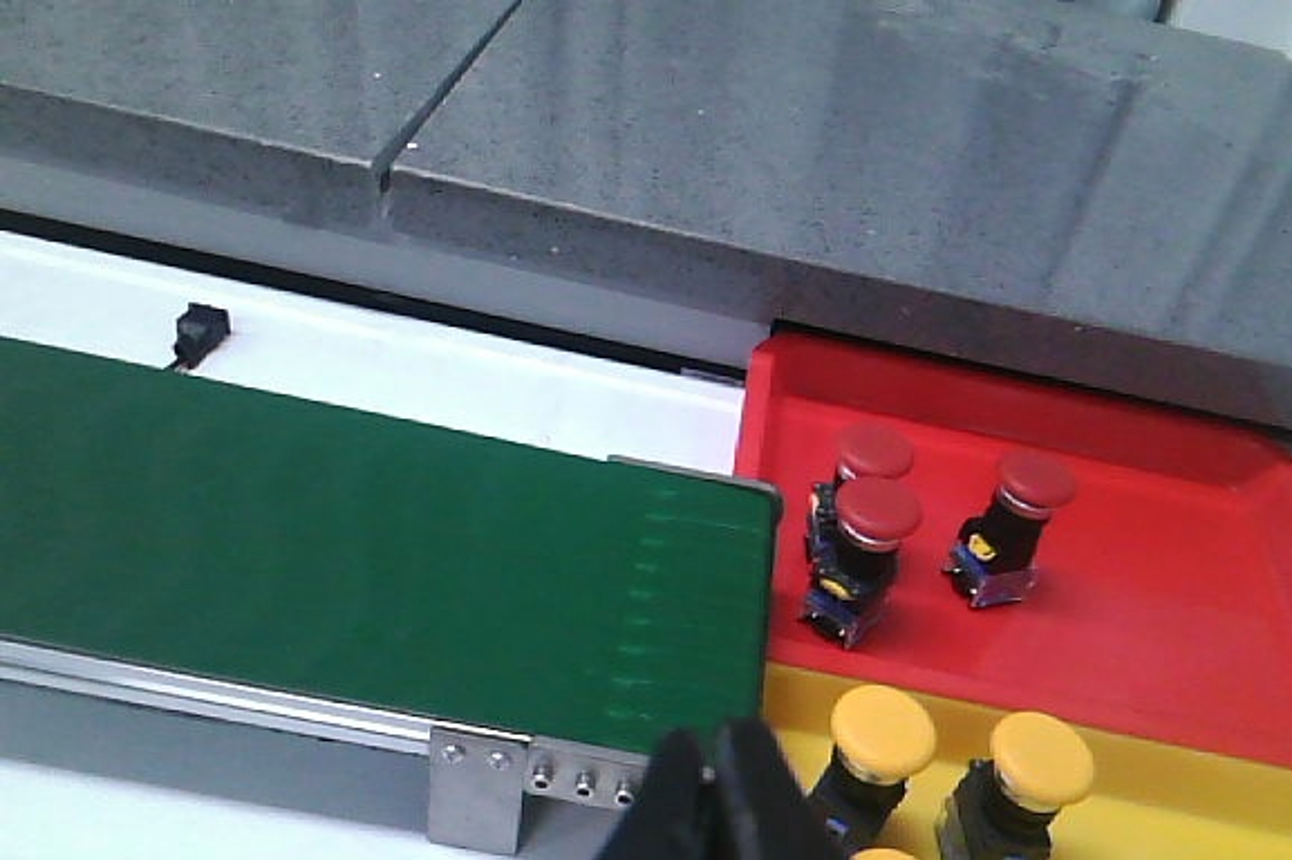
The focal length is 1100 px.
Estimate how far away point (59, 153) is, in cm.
60.3
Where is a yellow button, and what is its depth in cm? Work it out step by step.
Pixel: (883, 728)
Edges: (860, 685), (906, 777)
Apparent span = √((906 - 860)² + (777 - 685)²) = 103 px
Physical span ≈ 3.7 cm
Depth = focal length × physical span / apparent span = 1100 × 3.7 / 103 = 39.5 cm
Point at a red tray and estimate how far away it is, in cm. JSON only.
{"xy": [1196, 617], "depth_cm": 57.6}
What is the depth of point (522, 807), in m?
0.42
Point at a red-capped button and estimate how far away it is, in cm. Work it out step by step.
Pixel: (874, 449)
Edges: (838, 451), (912, 451)
Apparent span = 912 - 838 = 74 px
Physical span ≈ 3.5 cm
Depth = focal length × physical span / apparent span = 1100 × 3.5 / 74 = 52.0 cm
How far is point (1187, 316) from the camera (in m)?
0.62
